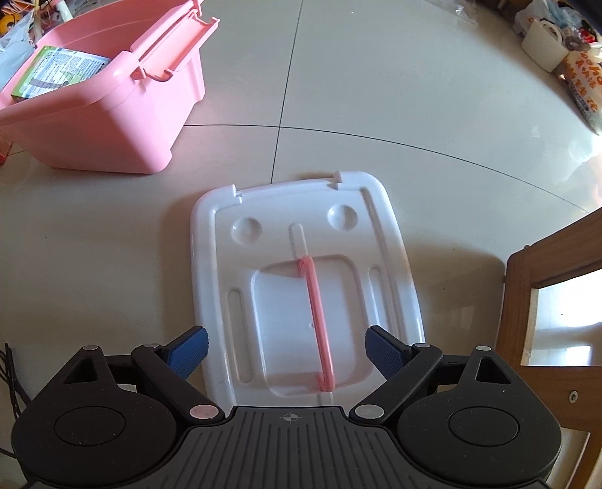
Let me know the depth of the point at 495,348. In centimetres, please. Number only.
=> 22.7
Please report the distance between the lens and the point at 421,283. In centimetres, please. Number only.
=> 25.1
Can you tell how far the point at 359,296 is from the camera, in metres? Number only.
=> 0.232
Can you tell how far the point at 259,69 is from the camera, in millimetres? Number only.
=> 324
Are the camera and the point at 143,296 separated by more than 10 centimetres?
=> Yes
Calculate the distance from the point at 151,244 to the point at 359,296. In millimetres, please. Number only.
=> 205
